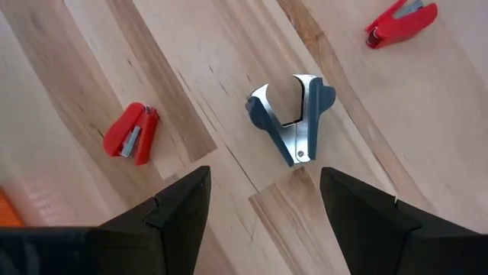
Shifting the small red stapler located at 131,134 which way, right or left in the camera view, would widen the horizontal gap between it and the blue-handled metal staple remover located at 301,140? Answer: left
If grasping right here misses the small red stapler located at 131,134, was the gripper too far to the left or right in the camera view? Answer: right
